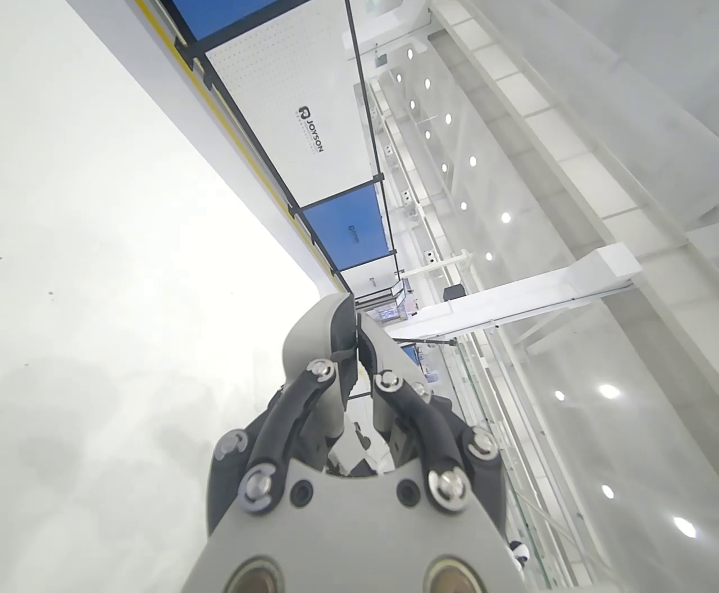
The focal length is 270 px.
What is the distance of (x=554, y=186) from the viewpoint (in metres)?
2.971

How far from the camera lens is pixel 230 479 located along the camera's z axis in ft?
0.215

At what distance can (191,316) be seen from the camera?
0.291 metres

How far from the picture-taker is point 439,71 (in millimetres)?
4295

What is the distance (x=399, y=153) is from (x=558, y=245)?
11.823 feet

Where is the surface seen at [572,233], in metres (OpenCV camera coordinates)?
(2.532, -0.903, 2.902)

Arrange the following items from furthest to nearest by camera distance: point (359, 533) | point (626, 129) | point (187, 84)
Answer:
point (626, 129) → point (187, 84) → point (359, 533)

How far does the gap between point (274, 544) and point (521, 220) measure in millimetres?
4412

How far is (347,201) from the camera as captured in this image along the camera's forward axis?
250.6 cm

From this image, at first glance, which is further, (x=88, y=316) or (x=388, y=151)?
(x=388, y=151)

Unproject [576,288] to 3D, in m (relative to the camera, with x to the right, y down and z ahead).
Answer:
(2.339, -0.238, 2.646)

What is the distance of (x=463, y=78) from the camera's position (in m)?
3.919

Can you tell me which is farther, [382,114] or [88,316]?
[382,114]

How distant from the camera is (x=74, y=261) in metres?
0.189

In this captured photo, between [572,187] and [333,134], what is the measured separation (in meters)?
2.480

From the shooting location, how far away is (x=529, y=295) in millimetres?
2910

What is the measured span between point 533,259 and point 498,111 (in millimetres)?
2120

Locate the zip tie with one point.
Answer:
(344, 355)
